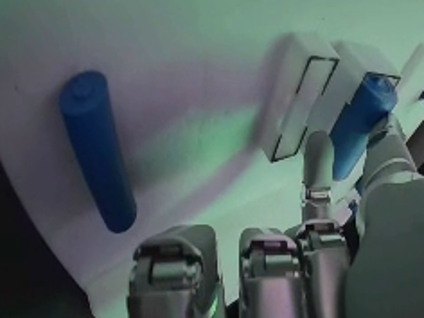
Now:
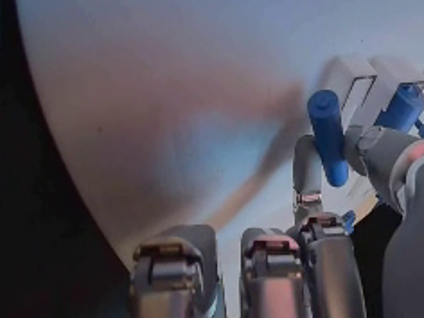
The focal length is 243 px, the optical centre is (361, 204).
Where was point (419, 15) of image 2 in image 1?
[394, 1]
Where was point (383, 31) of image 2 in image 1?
[351, 12]
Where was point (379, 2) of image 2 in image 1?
out of view
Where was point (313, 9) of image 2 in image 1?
out of view
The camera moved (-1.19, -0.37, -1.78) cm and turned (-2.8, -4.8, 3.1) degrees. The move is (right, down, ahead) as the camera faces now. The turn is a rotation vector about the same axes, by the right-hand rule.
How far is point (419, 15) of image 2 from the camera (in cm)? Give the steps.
In image 1: (394, 1)
Lens distortion: too large to triangulate
Estimated depth ≈ 12.1 cm
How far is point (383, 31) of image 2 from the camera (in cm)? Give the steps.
In image 1: (351, 12)
Lens distortion: too large to triangulate
Estimated depth ≈ 11.2 cm
